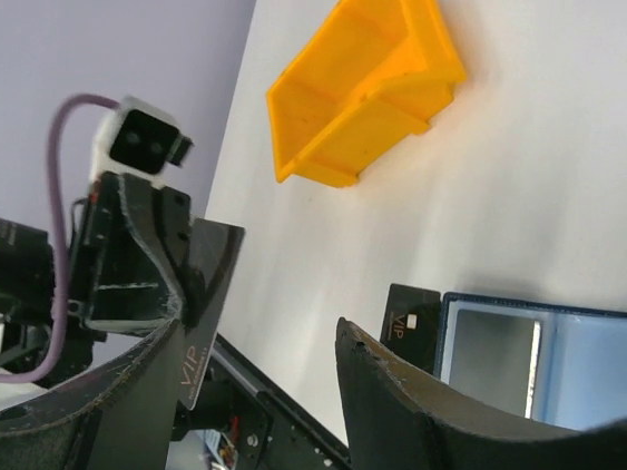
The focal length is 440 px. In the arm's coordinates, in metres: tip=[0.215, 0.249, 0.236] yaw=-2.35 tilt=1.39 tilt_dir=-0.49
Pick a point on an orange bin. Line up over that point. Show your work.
Orange bin: at (335, 103)
Where the gripper would land: (555, 373)
Gap right in the image ~ -0.161 m
Gap up in the image ~ 0.315 m
Image right, in the arm's axes = (cos(yaw), sin(yaw)) = (cos(-2.35), sin(-2.35)) = (-0.703, -0.711)
Image up, in the arm's axes = (-sin(yaw), cos(yaw)) = (0.711, -0.703)
Move = gap right * image right + gap up * image up = -0.161 * (-0.703, -0.711) + 0.315 * (0.711, -0.703) = (0.337, -0.107) m
New position = tip + move = (0.215, 0.249) + (0.337, -0.107) = (0.552, 0.142) m
Length of the move = sqrt(0.337**2 + (-0.107)**2) = 0.354 m
Already lined up (within 0.02 m)? 0.354 >= 0.02, so no
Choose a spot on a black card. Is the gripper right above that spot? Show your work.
Black card: at (410, 325)
Where the gripper would land: (555, 373)
Gap right in the image ~ -0.107 m
Gap up in the image ~ 0.052 m
Image right, in the arm's axes = (cos(yaw), sin(yaw)) = (cos(-2.35), sin(-2.35)) = (-0.703, -0.711)
Image up, in the arm's axes = (-sin(yaw), cos(yaw)) = (0.711, -0.703)
Move = gap right * image right + gap up * image up = -0.107 * (-0.703, -0.711) + 0.052 * (0.711, -0.703) = (0.112, 0.040) m
New position = tip + move = (0.215, 0.249) + (0.112, 0.040) = (0.327, 0.289) m
Length of the move = sqrt(0.112**2 + 0.040**2) = 0.119 m
Lined up (within 0.02 m)? 0.119 >= 0.02, so no
